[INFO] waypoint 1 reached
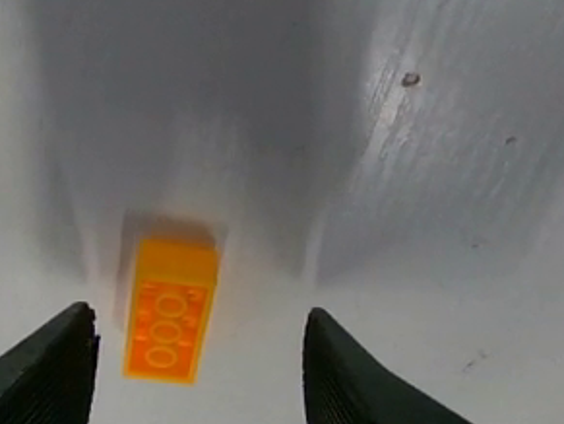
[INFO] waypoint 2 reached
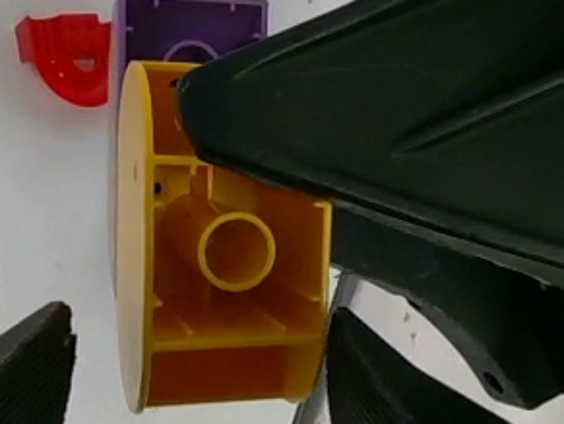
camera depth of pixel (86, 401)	33 centimetres
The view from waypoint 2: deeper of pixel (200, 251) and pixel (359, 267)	pixel (359, 267)
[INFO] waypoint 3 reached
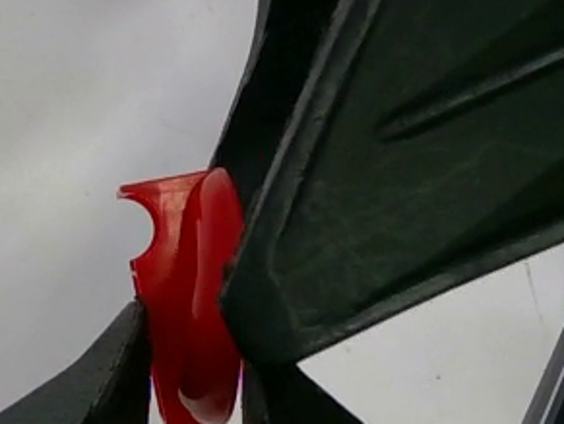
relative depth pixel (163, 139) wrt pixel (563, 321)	-16 centimetres
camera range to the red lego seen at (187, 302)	13 centimetres
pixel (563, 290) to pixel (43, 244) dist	38 centimetres
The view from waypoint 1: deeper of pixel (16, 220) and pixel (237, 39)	pixel (16, 220)
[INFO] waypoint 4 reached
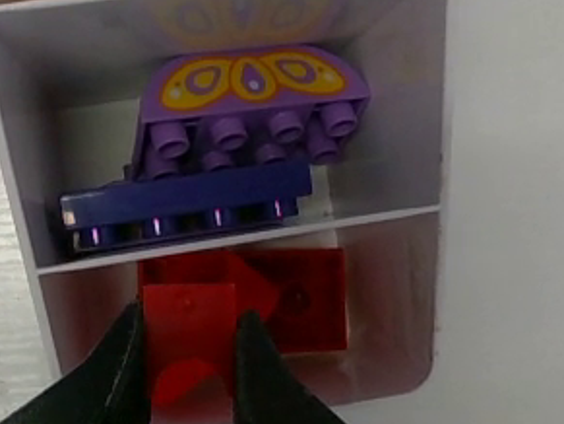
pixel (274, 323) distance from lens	23 centimetres
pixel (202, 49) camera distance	20 centimetres
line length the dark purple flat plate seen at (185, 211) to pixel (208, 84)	3 centimetres
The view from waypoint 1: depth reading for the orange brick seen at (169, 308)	15 centimetres
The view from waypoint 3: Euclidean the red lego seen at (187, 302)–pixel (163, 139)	26 centimetres
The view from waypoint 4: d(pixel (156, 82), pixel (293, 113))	4 centimetres
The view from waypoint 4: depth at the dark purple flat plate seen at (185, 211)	19 centimetres
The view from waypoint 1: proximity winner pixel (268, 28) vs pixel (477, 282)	pixel (268, 28)
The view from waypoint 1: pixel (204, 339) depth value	17 centimetres
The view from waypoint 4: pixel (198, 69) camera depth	20 centimetres
